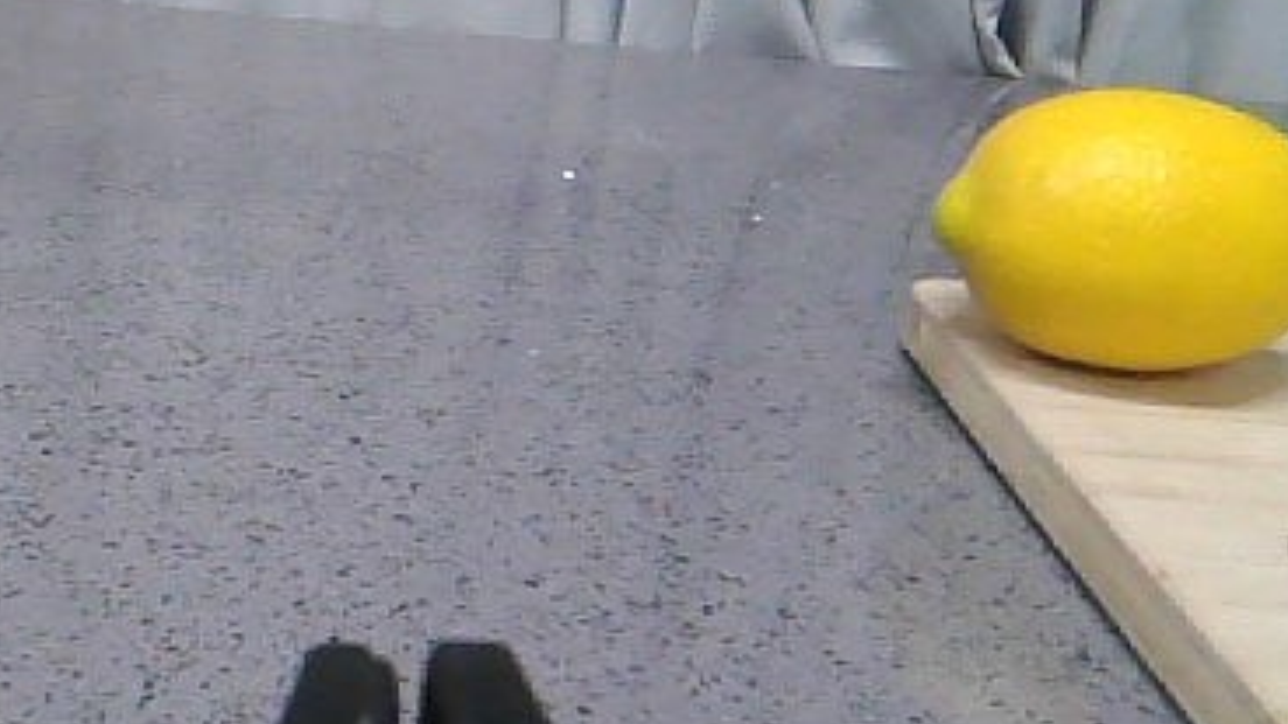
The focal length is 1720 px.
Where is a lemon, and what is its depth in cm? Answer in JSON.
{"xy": [1128, 225], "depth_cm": 37.4}
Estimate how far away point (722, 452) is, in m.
0.390
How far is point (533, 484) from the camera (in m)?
0.368
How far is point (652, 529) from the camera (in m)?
0.353
